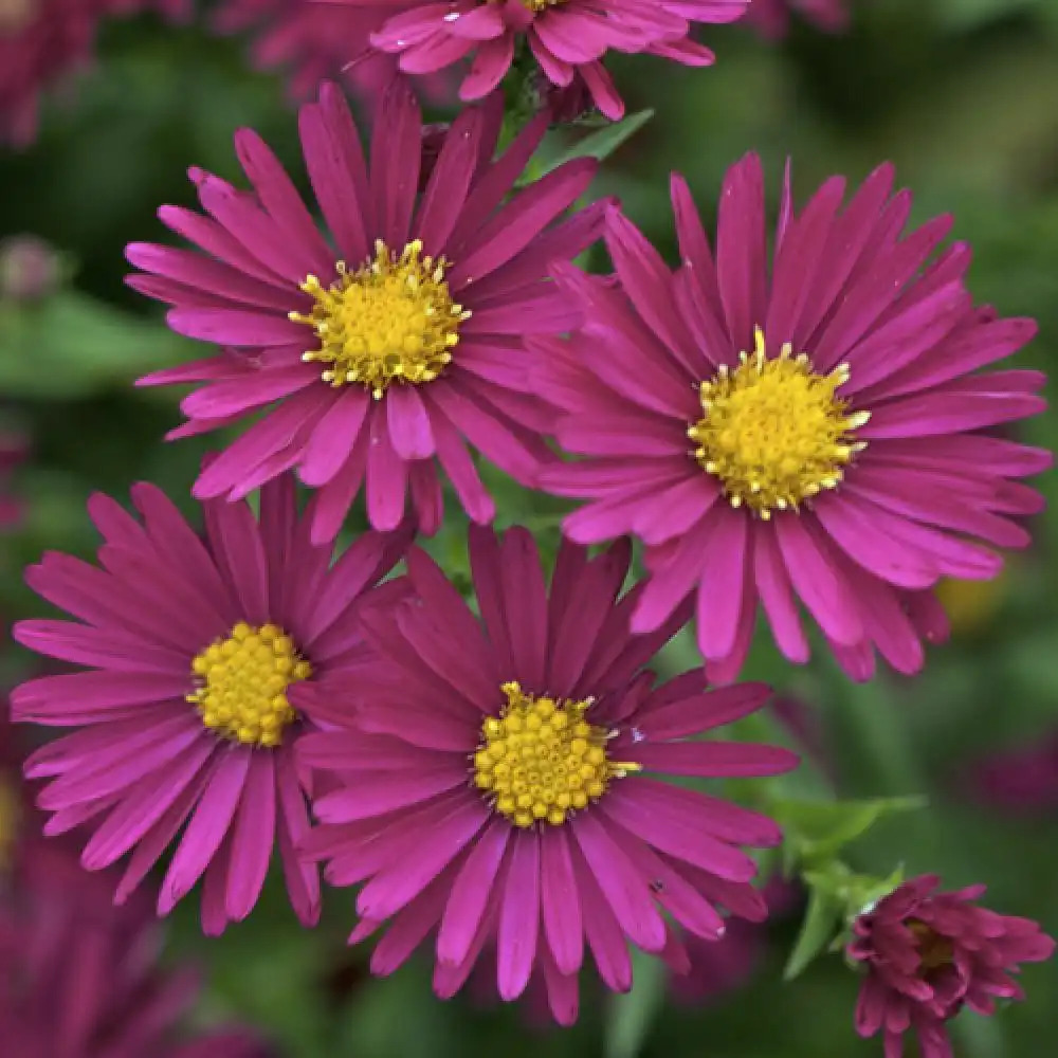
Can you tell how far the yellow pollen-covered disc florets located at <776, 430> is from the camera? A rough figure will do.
It's 6in away.
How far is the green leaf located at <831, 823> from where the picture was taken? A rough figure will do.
About 6in from the camera.
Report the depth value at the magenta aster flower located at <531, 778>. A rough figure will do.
The depth is 6in.
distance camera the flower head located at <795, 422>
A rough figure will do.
6in from the camera.
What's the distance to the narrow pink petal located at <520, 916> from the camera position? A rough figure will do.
That's 6in.
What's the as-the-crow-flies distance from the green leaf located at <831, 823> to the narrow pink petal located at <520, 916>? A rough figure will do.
It's about 1in.
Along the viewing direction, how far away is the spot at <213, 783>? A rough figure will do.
Maybe 6in.
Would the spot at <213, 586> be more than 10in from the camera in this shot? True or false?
False
